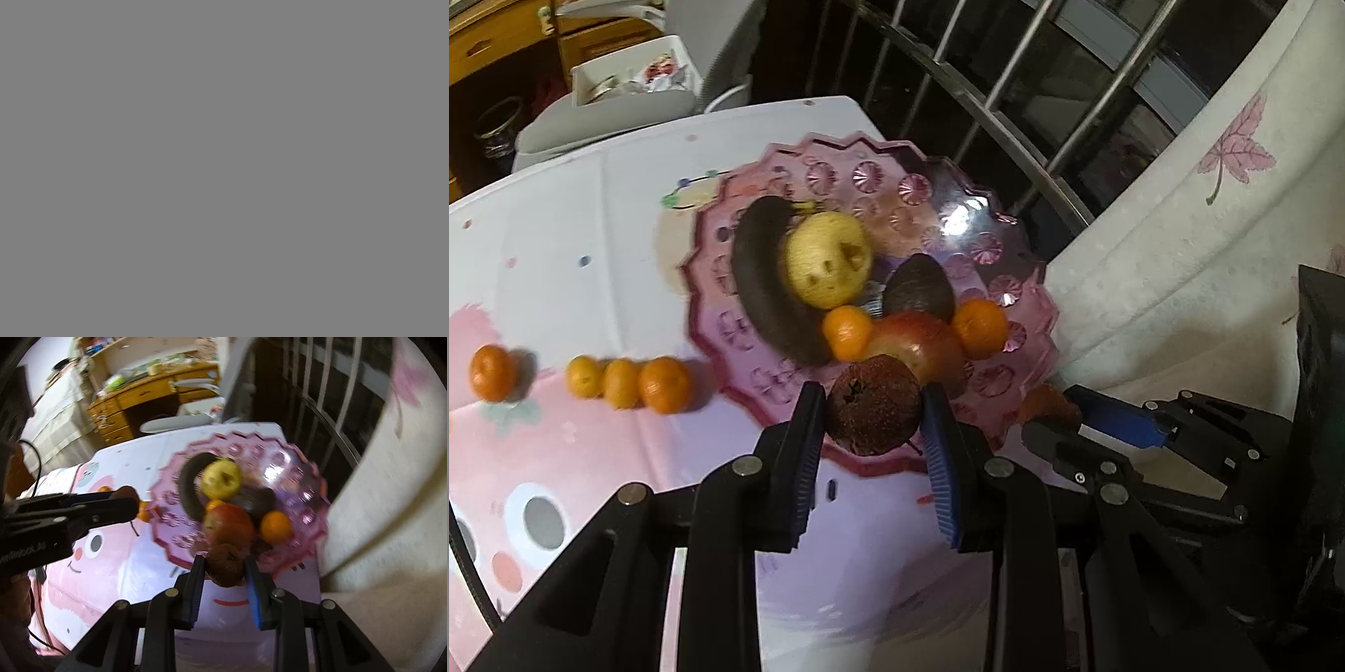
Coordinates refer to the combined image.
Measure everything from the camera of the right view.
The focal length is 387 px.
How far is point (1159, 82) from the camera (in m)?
0.25
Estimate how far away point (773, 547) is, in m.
0.07
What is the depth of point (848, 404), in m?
0.11
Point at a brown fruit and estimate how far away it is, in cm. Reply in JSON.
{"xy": [873, 413], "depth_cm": 11.1}
